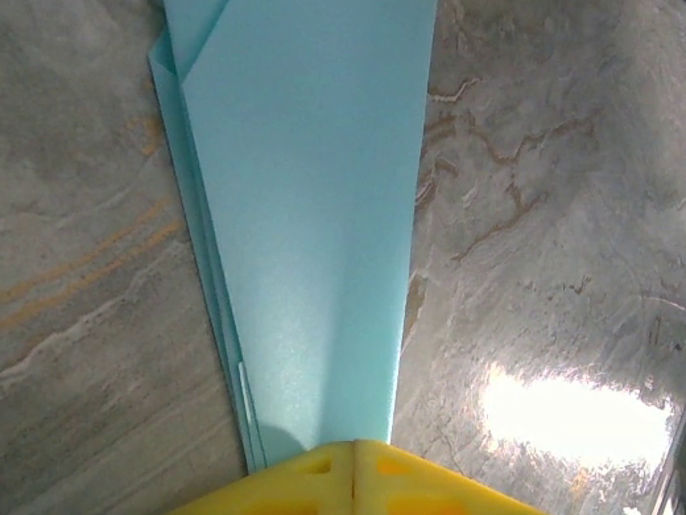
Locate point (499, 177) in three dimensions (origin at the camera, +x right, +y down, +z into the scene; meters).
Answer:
(0.038, -0.020, 0.128)

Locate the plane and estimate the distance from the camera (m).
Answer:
(310, 197), 0.085 m

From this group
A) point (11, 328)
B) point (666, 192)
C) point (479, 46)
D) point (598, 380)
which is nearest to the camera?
point (11, 328)

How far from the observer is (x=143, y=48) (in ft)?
0.217

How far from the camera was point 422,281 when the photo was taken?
10.9 cm

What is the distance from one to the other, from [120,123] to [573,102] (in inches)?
5.27

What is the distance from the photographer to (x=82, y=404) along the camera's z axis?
6.3 centimetres

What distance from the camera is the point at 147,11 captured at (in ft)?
0.218

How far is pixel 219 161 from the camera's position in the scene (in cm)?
7.3

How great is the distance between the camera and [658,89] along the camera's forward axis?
0.208m

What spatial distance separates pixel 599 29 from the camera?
0.537 ft

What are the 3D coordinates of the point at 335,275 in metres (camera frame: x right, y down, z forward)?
(-0.001, 0.003, 0.089)

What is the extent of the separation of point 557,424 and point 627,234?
0.079m

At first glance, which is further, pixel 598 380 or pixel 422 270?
pixel 598 380

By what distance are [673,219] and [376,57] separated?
0.669ft

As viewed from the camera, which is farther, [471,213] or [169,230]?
[471,213]

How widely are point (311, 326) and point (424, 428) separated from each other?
0.044 metres

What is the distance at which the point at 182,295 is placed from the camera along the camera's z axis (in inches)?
2.83
